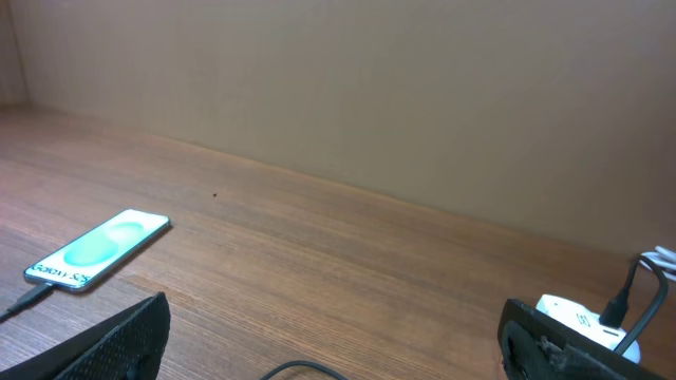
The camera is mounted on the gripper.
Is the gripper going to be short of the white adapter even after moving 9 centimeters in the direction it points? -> yes
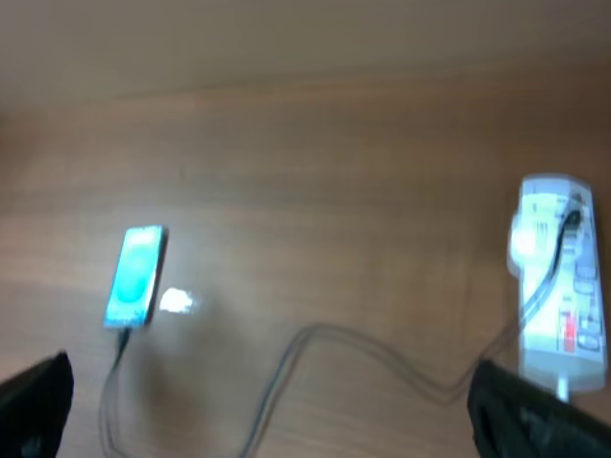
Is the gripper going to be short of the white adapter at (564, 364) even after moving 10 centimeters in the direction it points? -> yes
